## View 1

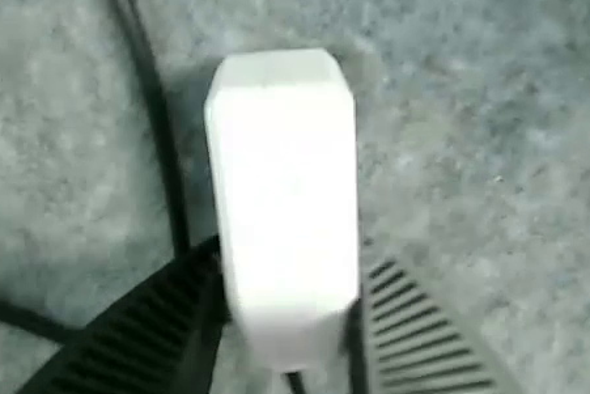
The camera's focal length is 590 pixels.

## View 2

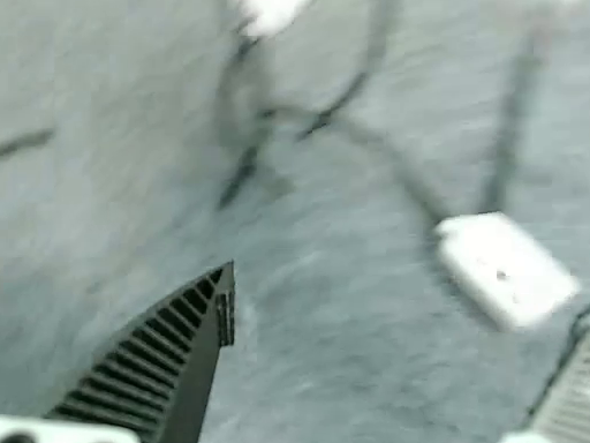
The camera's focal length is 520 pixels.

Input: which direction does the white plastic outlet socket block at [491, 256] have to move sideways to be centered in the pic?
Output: Left
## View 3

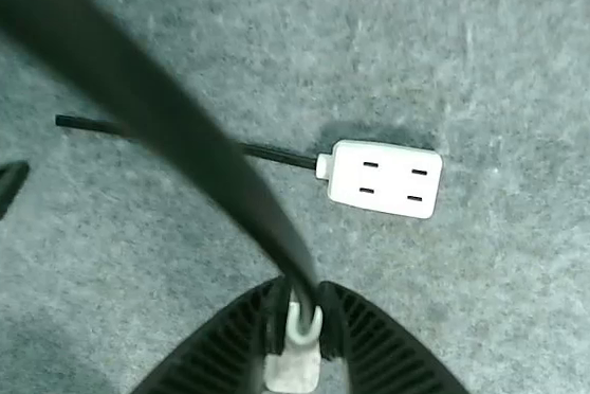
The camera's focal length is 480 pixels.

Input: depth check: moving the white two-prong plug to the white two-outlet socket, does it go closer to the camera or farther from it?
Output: Farther
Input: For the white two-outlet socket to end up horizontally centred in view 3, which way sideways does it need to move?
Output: Left
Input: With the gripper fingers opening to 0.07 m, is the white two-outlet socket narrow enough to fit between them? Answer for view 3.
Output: Yes
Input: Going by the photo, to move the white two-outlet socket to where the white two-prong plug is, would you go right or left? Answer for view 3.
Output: Left
